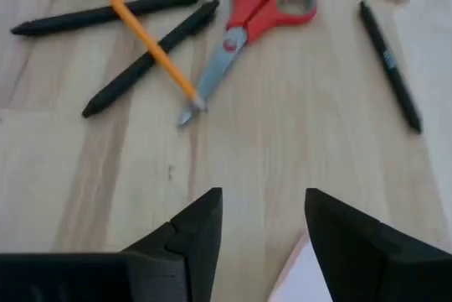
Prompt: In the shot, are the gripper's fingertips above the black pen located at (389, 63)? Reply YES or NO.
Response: NO.

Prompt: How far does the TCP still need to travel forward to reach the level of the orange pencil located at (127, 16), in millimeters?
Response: 118 mm.

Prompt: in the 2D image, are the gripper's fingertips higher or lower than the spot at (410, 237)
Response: Higher.

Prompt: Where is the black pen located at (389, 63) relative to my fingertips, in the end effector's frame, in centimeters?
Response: 12.4 cm to the right, 4.6 cm up, 15.6 cm forward.

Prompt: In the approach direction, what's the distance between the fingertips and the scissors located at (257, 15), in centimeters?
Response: 15.8 cm.

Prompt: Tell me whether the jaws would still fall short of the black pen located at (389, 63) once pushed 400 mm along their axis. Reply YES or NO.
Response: NO.

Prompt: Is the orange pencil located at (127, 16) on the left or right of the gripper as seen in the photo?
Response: Left.

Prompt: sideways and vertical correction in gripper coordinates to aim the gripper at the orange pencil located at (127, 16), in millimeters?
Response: 89 mm to the left, 79 mm up.

